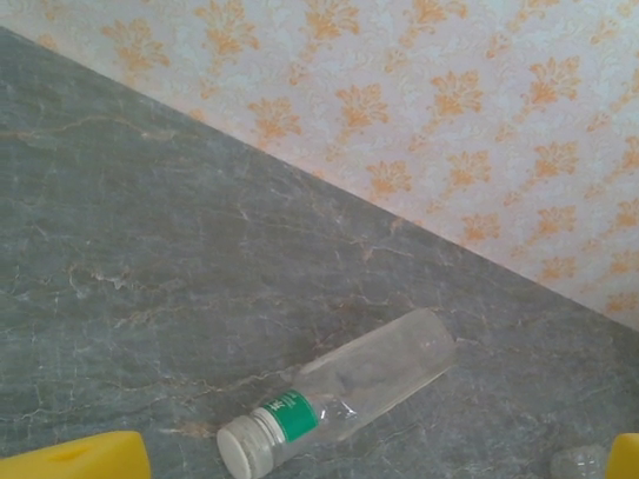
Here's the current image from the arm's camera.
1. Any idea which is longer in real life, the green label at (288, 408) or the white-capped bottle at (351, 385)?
white-capped bottle
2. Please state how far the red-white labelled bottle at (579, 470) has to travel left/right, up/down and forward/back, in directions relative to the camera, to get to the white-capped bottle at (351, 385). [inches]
left 8.5, up 4.2, back 4.2
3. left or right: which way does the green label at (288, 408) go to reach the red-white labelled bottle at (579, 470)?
right
